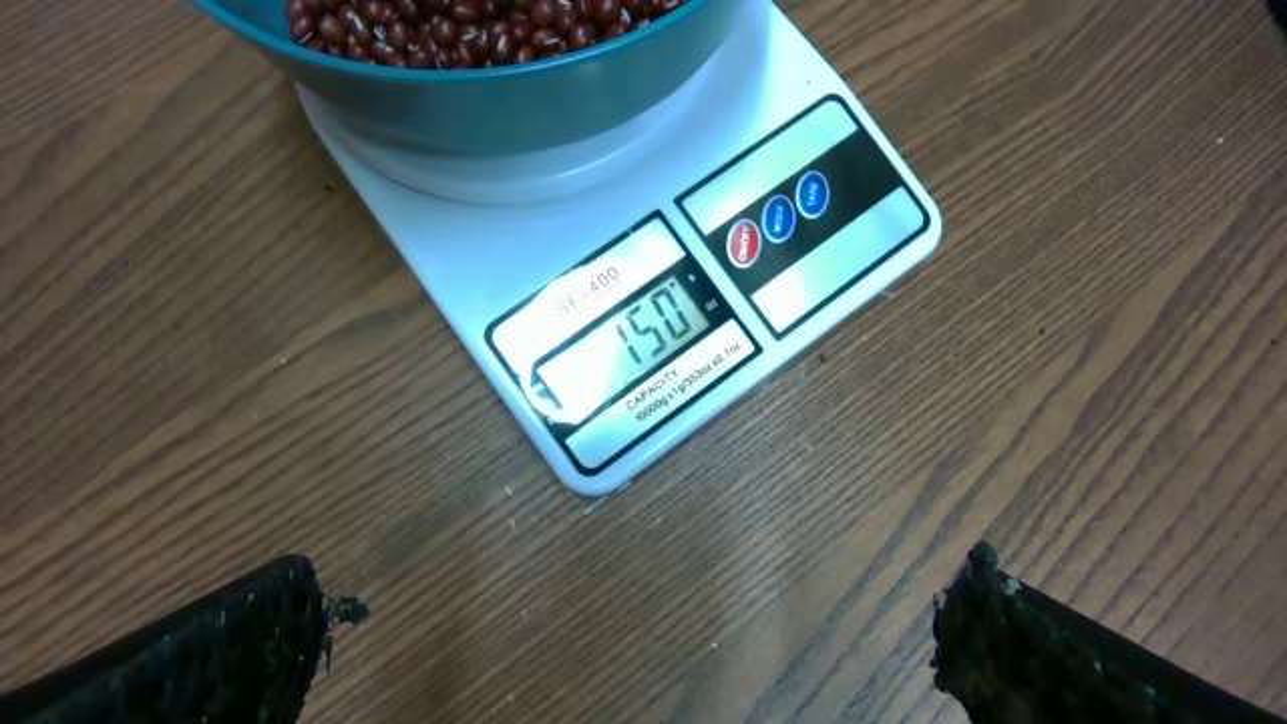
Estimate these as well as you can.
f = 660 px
- the display @ (636, 338) width: 2.1 centimeters.
- camera-to-bowl @ (507, 109) distance: 14.3 centimeters.
- the display @ (636, 338) depth estimate: 20.2 centimeters.
